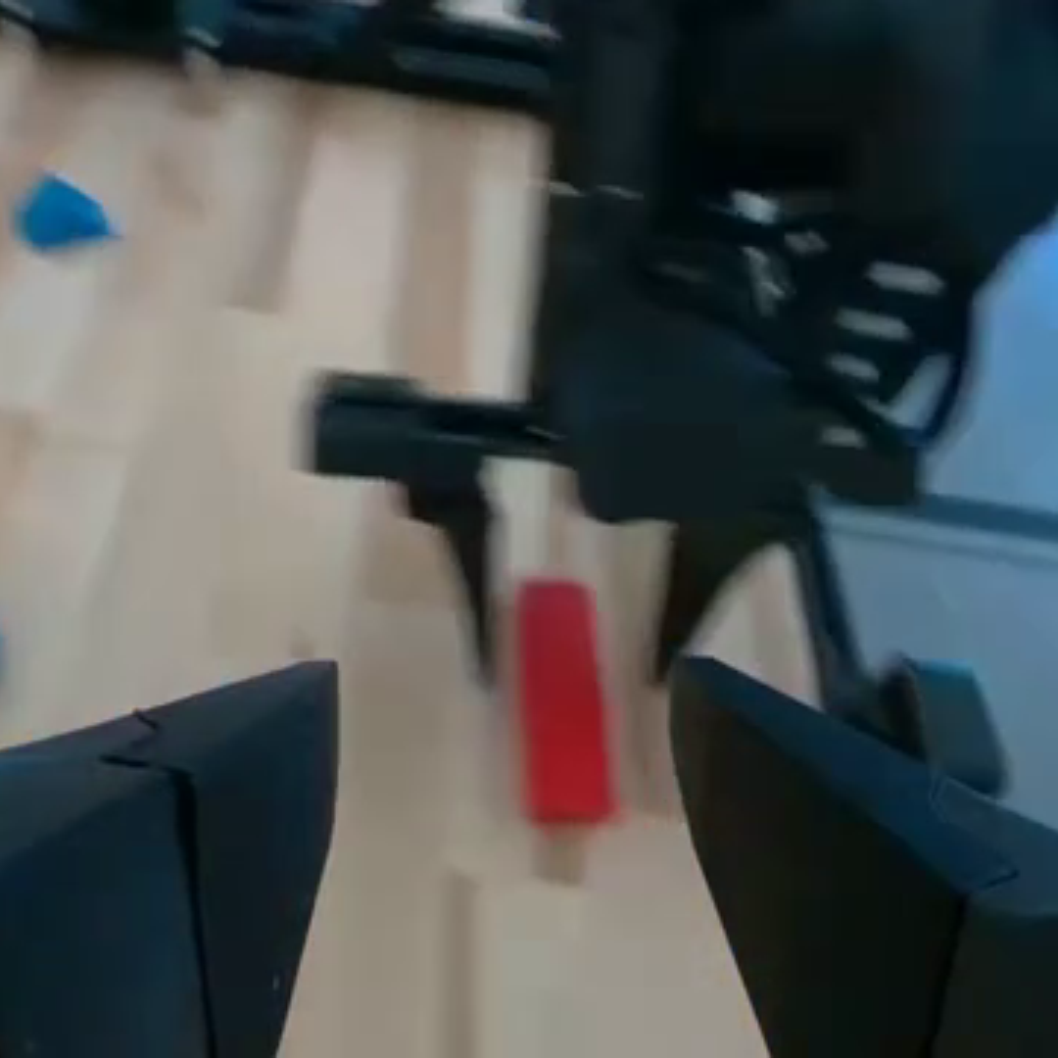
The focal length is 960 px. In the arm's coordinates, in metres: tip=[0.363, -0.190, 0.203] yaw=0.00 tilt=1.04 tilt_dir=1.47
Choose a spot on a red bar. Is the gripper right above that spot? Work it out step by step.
Red bar: at (565, 697)
Spot straight below the gripper: below the image
Offset right in the image ≈ 0.079 m
Offset up in the image ≈ 0.119 m
Image right, in the arm's axes = (cos(yaw), sin(yaw)) = (cos(0.00), sin(0.00)) = (1.000, 0.000)
Image up, in the arm's axes = (-sin(yaw), cos(yaw)) = (0.000, 1.000)
Move = offset right · image right + offset up · image up = 0.079 · (1.000, 0.000) + 0.119 · (0.000, 1.000) = (0.079, 0.119) m
New position = tip + move = (0.363, -0.190) + (0.079, 0.119) = (0.442, -0.071) m
Distance to move = √(0.079² + 0.119²) = 0.143 m
Lined up (within 0.02 m)? 0.143 ≥ 0.02, so no
